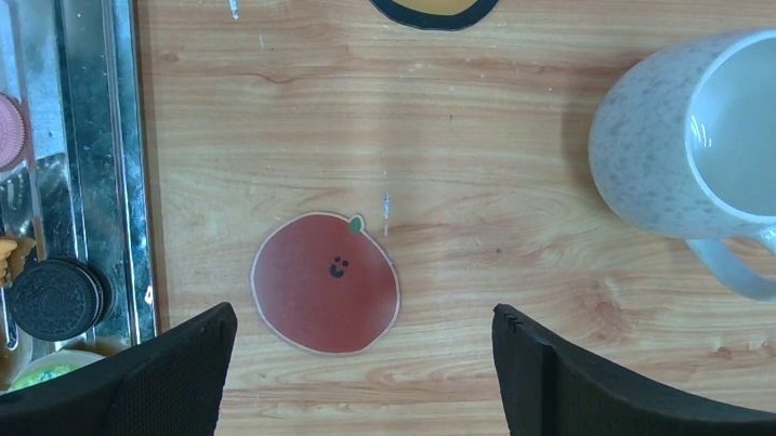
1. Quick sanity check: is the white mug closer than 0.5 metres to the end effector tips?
yes
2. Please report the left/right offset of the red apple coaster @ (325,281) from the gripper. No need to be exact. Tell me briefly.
Maybe 0.03 metres left.
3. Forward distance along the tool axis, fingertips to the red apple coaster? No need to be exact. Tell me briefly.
Looks like 0.08 metres.
